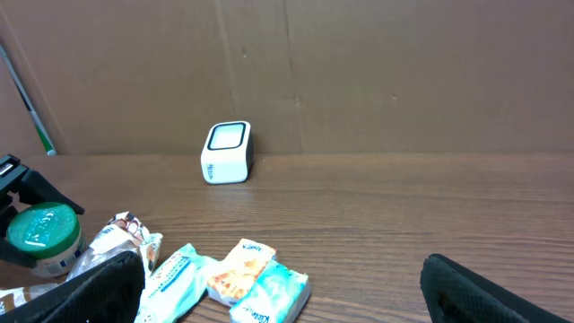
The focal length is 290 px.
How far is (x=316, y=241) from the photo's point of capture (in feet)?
1.264

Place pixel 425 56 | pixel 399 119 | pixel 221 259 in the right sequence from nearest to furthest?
pixel 221 259
pixel 425 56
pixel 399 119

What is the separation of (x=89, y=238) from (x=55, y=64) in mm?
567

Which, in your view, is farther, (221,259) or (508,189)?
(508,189)

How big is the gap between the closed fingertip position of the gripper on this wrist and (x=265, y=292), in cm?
21.1

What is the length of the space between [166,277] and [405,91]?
49.3 cm

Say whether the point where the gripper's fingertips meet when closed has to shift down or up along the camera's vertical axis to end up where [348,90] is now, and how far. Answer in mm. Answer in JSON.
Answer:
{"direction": "up", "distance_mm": 172}

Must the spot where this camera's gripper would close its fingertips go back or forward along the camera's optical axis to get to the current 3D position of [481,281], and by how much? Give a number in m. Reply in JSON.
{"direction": "back", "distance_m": 0.024}

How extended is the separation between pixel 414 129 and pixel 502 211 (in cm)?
22.1

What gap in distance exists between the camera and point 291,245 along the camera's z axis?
0.386 m

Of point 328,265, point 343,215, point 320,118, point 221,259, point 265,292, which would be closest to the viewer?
point 265,292

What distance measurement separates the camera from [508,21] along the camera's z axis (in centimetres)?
45.3

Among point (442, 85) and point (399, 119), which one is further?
point (399, 119)

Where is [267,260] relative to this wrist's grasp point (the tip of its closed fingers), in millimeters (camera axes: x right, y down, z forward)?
(-19, 79, 234)

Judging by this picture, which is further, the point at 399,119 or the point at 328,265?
the point at 399,119

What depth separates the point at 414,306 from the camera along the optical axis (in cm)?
28.2

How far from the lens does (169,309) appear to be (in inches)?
11.48

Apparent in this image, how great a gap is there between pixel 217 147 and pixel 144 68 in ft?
0.980

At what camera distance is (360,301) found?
0.296 meters

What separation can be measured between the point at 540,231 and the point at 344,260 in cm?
24.2

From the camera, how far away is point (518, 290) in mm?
283

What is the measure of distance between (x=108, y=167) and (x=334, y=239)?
0.635m

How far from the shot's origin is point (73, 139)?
86.8cm

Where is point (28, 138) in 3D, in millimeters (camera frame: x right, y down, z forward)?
(-797, -67, 896)

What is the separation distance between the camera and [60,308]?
0.201 feet

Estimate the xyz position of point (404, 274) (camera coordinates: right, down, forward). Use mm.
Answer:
(133, 126, 319)

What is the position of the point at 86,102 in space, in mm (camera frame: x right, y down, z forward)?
(-541, -157, 789)
